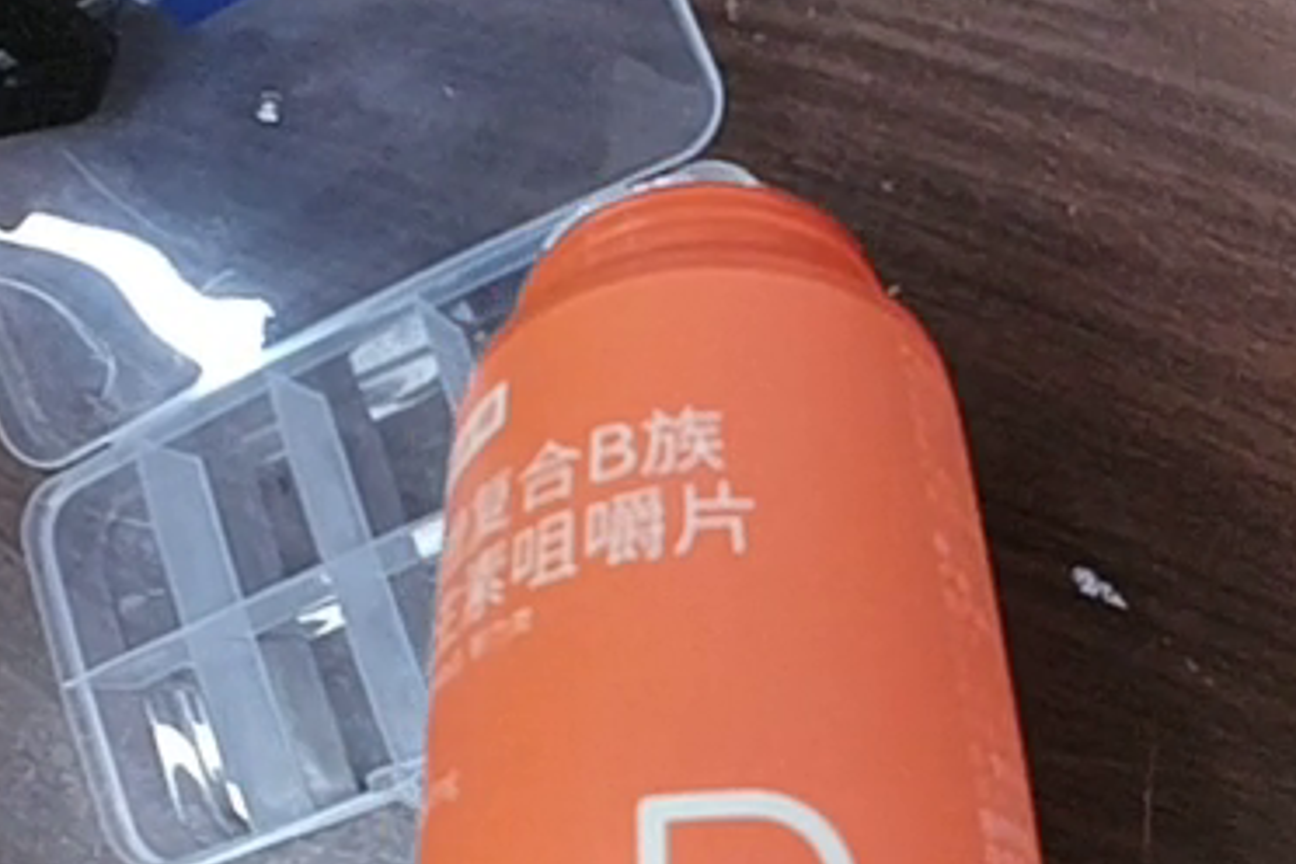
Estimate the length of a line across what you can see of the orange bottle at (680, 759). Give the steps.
Real span ~ 4.5 cm
Endpoints: (430, 759), (1019, 759)
Span in the image = 1019 - 430 = 589 px
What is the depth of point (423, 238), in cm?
18.1
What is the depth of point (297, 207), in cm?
18.3
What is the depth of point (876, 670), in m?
0.08
